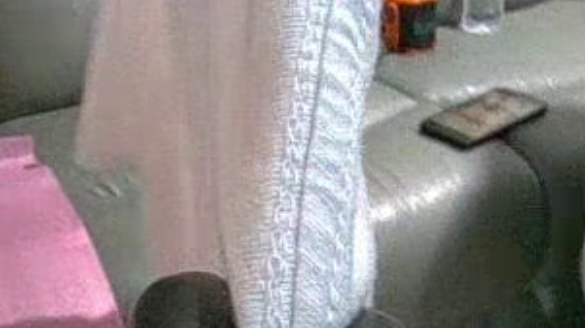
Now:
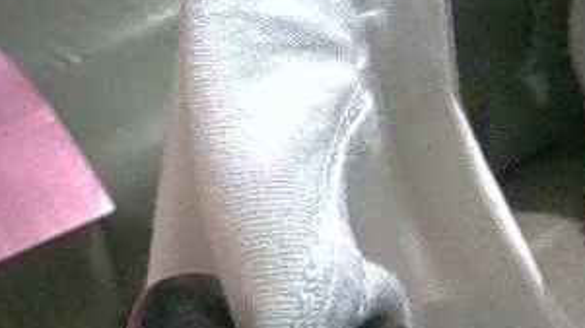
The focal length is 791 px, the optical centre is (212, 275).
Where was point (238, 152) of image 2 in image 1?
moved
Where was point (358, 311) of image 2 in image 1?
moved
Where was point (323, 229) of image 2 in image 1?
moved
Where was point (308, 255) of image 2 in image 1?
moved
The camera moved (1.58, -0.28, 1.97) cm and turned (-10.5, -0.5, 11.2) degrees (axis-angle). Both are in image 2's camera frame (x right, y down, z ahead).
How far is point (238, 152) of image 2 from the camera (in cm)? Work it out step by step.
Same point in image 1: it moved, so can't triangulate
Estimated depth ≈ 8.3 cm
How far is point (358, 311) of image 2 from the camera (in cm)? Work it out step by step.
Same point in image 1: it moved, so can't triangulate
Estimated depth ≈ 7.7 cm
